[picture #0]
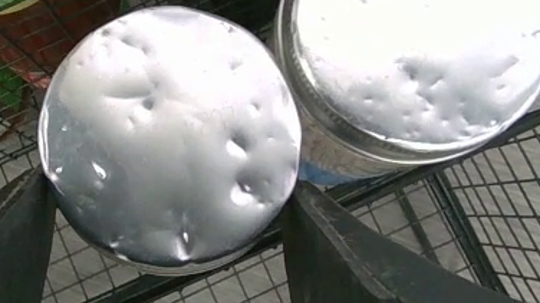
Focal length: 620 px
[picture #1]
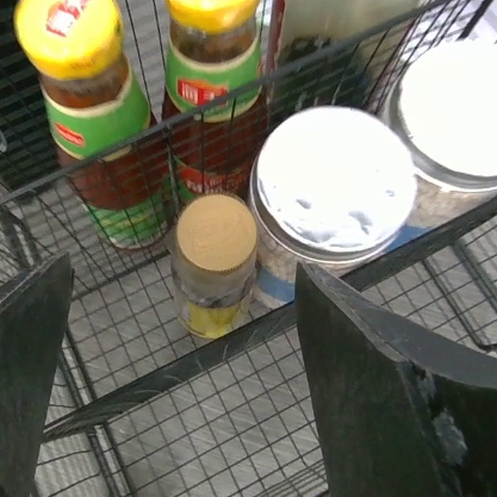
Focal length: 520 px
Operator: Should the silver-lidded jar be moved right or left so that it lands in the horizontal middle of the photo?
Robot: left
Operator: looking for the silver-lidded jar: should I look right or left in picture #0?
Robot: left
